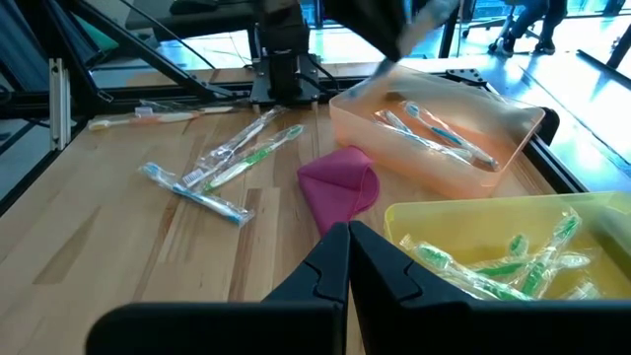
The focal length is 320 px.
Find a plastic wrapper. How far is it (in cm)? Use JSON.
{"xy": [235, 213], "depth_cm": 39.7}
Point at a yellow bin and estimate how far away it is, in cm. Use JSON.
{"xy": [469, 227], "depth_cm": 32.7}
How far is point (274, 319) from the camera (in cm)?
3.4
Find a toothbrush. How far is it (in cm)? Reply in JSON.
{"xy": [252, 159], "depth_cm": 47.8}
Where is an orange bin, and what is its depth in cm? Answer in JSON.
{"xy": [496, 121], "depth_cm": 47.5}
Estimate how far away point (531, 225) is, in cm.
32.9
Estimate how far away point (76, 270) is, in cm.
34.2
